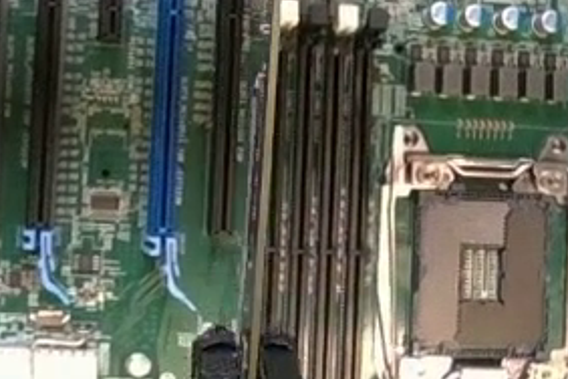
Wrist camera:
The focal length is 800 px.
(1) How wide is the CPU socket at pixel 486,255, so I know how far to open the claw? No need to be exact. Tell me briefly.
Solution: 47 mm, roughly.
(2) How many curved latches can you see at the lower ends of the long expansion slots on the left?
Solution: Two
(3) Tell me the distance from the viewpoint to the CPU socket at pixel 486,255. No need to be exact. Tell me briefly.
Solution: 284 mm.
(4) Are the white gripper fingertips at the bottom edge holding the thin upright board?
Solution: The gripper fingertips at the bottom edge are black, not white.
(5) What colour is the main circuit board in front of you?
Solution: Green
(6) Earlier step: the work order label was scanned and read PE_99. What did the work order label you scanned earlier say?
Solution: PE_99
